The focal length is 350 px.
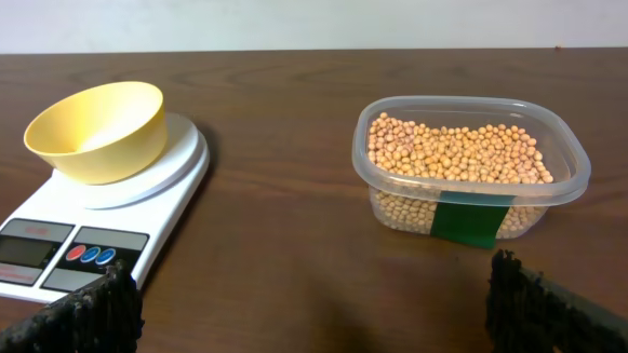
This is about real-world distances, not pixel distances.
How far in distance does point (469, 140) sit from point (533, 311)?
0.24m

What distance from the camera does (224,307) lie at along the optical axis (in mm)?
254

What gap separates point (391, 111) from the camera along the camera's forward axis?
1.009 feet

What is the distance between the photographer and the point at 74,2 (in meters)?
0.59

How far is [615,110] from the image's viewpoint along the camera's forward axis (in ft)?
1.28

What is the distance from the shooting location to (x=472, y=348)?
21.9 cm

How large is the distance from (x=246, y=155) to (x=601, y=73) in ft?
1.51

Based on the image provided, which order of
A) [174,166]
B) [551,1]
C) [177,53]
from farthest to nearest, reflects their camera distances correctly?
[177,53], [551,1], [174,166]

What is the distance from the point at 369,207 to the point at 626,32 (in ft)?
1.70

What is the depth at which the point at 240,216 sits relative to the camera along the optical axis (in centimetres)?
31.9

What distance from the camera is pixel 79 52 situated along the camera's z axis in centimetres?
65.8

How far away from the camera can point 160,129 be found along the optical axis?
312 mm

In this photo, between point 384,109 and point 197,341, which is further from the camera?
point 384,109

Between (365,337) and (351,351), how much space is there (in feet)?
0.04

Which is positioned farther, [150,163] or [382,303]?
[150,163]

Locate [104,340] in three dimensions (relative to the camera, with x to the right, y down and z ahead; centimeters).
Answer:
(-4.9, 3.8, 8.0)

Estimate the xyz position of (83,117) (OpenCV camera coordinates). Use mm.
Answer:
(-230, -60, 343)

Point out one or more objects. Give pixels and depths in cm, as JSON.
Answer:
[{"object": "green label", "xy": [469, 220], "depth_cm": 25.7}, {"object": "tub", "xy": [570, 186], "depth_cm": 21.8}]
